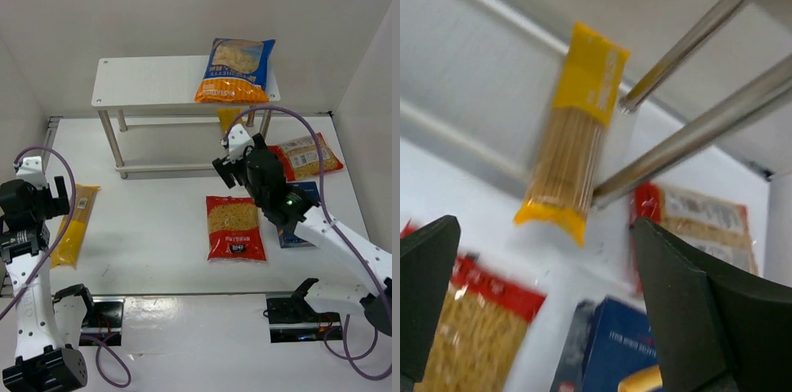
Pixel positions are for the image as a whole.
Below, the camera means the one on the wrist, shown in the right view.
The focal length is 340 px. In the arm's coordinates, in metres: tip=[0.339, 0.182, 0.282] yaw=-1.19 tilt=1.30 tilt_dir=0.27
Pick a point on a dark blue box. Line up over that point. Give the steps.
Dark blue box: at (617, 349)
Where the gripper would land: (470, 284)
Gap right in the image ≈ 0.151 m
Gap up in the image ≈ -0.062 m
Image right, in the arm's axes = (cos(yaw), sin(yaw)) = (cos(-1.19), sin(-1.19)) = (0.372, -0.928)
Image up, in the arm's axes = (-sin(yaw), cos(yaw)) = (0.928, 0.372)
Move = gap right × image right + gap up × image up = 0.151 × (0.372, -0.928) + (-0.062) × (0.928, 0.372) = (-0.001, -0.163) m
Goal = tip + move = (0.339, 0.182) + (-0.001, -0.163) = (0.338, 0.019) m
Distance to move = √((-0.001)² + (-0.163)²) = 0.163 m
Lined up already (within 0.02 m)? 0.163 ≥ 0.02, so no
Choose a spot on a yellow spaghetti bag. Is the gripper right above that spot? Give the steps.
Yellow spaghetti bag: at (571, 148)
Where the gripper would land: (470, 284)
Gap right in the image ≈ 0.087 m
Gap up in the image ≈ 0.142 m
Image right, in the arm's axes = (cos(yaw), sin(yaw)) = (cos(-1.19), sin(-1.19)) = (0.372, -0.928)
Image up, in the arm's axes = (-sin(yaw), cos(yaw)) = (0.928, 0.372)
Move = gap right × image right + gap up × image up = 0.087 × (0.372, -0.928) + 0.142 × (0.928, 0.372) = (0.164, -0.028) m
Goal = tip + move = (0.339, 0.182) + (0.164, -0.028) = (0.503, 0.154) m
Distance to move = √(0.164² + (-0.028)²) = 0.166 m
Lined up (within 0.02 m)? 0.166 ≥ 0.02, so no
